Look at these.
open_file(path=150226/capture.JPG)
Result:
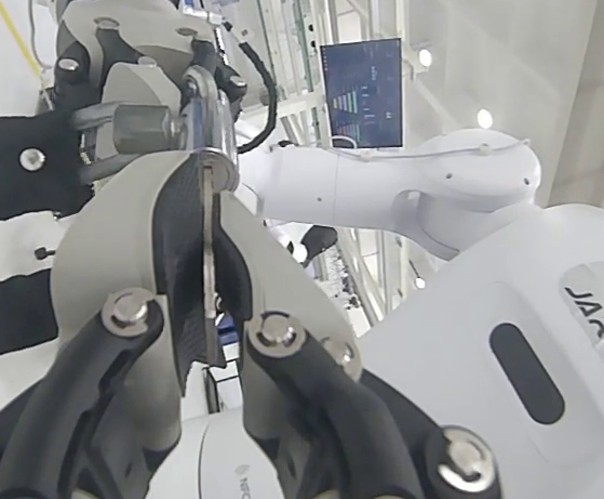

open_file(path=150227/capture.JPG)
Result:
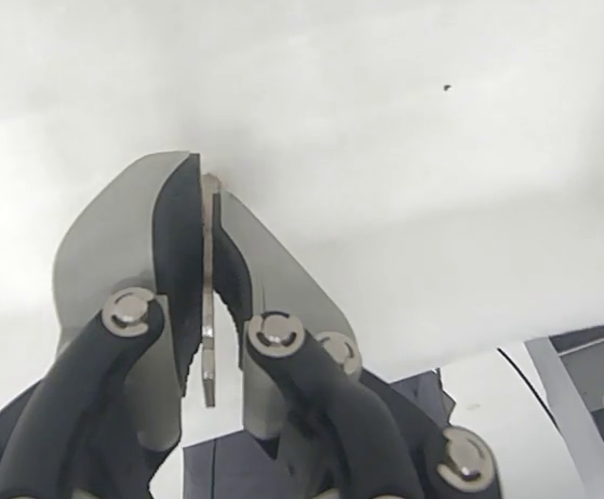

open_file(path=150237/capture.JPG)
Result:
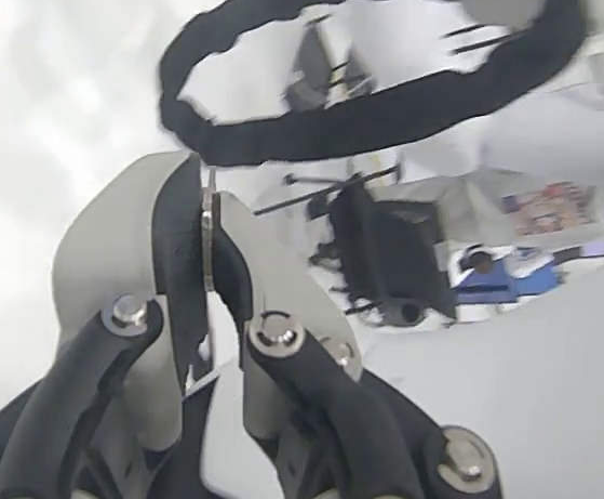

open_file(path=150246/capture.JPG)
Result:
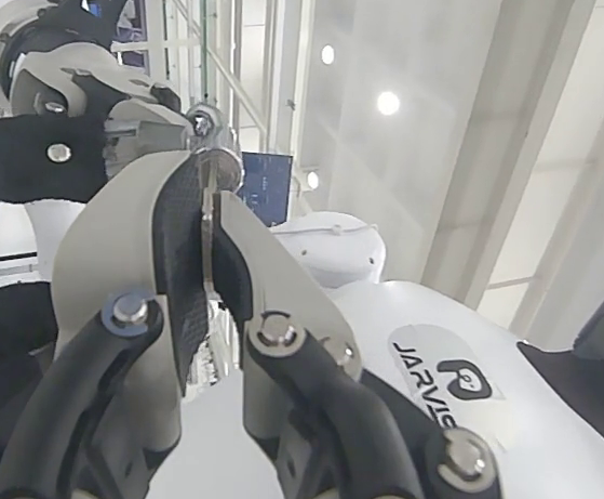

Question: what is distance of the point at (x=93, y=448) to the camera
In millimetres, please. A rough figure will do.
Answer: 76 millimeters.

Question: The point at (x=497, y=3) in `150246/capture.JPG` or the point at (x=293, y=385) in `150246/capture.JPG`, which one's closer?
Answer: The point at (x=293, y=385) in `150246/capture.JPG`.

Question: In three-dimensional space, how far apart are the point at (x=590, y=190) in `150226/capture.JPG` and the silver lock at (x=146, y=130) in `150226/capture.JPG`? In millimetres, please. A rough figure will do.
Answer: 6127 millimeters.

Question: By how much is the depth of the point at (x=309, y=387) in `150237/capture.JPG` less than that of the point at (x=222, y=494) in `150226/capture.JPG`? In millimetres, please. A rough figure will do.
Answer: 340 millimeters.

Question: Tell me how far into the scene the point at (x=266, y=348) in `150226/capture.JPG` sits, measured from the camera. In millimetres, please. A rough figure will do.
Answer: 88 millimeters.

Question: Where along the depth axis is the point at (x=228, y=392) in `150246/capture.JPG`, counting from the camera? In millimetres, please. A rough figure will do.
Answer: 440 millimeters.

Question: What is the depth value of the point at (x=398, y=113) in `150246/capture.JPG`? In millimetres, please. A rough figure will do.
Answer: 5240 millimeters.

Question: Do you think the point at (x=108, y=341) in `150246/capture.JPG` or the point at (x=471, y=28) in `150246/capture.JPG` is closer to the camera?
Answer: The point at (x=108, y=341) in `150246/capture.JPG`.

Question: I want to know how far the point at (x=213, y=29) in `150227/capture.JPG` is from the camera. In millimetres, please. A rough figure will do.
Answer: 100 millimeters.

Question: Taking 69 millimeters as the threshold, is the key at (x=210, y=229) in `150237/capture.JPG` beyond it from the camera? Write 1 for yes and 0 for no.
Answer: 1

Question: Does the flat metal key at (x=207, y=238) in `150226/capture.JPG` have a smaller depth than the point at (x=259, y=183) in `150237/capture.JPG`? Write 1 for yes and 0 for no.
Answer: 1

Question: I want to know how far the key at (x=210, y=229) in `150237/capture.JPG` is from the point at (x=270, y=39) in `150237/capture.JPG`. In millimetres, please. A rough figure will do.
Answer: 2697 millimeters.

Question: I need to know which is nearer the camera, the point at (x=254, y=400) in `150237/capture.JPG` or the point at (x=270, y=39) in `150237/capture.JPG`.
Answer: The point at (x=254, y=400) in `150237/capture.JPG`.

